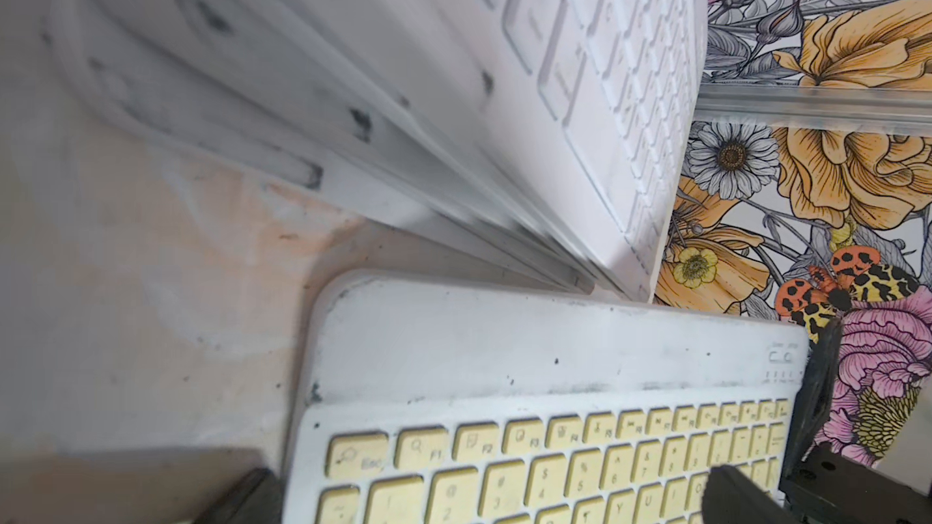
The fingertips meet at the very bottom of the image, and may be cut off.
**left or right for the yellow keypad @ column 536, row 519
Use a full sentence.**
To reach the yellow keypad @ column 536, row 519, the hand has to go right.

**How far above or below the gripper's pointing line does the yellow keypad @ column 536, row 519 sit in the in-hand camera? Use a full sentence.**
In gripper coordinates, the vertical delta from the gripper's pointing axis to the yellow keypad @ column 536, row 519 is 5.3 cm down.

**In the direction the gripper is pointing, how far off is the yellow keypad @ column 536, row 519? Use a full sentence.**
The along-axis distance from the fingertips to the yellow keypad @ column 536, row 519 works out to 2.9 cm.

